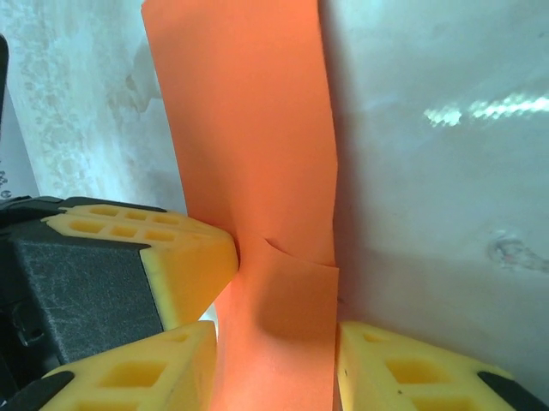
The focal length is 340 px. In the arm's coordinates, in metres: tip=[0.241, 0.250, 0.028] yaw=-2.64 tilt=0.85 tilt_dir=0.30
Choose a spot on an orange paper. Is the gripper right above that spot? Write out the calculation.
Orange paper: pixel (238, 63)
Spot straight below the gripper: (306, 318)
Gap right in the image ≈ -0.032 m
Gap up in the image ≈ 0.073 m
Image right, in the arm's axes = (cos(yaw), sin(yaw)) = (cos(-2.64), sin(-2.64)) = (-0.877, -0.481)
Image up, in the arm's axes = (-sin(yaw), cos(yaw)) = (0.481, -0.877)
Move = gap right × image right + gap up × image up = -0.032 × (-0.877, -0.481) + 0.073 × (0.481, -0.877) = (0.063, -0.049) m
New position = tip + move = (0.241, 0.250) + (0.063, -0.049) = (0.304, 0.201) m
Length of the move = √(0.063² + (-0.049)²) = 0.080 m
Lined up (within 0.02 m)? 0.080 ≥ 0.02, so no
